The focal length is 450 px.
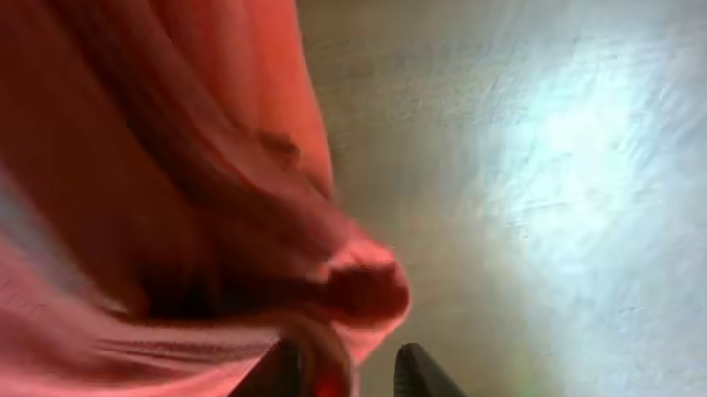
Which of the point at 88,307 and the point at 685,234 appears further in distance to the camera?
the point at 685,234

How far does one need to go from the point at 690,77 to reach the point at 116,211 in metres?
0.159

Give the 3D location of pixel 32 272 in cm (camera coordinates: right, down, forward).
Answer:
(-9.1, 2.1, 12.6)

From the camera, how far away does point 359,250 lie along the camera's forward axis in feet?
0.453

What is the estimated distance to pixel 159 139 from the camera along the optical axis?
111 mm

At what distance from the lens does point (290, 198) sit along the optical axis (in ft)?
0.407

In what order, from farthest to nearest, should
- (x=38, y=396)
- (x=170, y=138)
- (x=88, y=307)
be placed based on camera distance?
(x=38, y=396) > (x=88, y=307) > (x=170, y=138)

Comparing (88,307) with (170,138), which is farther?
(88,307)

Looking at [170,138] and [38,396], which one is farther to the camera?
[38,396]

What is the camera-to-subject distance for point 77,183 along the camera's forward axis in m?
0.114

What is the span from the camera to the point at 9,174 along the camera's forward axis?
0.360ft

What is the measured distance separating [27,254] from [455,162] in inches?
4.85

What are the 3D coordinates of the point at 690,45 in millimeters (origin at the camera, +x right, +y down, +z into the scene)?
(86, -39, 116)

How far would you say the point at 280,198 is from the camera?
123mm

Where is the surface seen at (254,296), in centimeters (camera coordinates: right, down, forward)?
(-3.0, 3.0, 13.8)

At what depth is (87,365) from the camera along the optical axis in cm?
14.8

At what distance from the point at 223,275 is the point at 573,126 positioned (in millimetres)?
110

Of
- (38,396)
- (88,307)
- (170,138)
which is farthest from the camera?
(38,396)

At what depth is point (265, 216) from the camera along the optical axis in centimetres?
12.5

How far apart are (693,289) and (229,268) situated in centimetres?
18.0

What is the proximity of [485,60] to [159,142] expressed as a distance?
8.4 cm

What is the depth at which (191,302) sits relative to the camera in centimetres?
13.8

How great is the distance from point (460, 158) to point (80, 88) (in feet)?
0.327
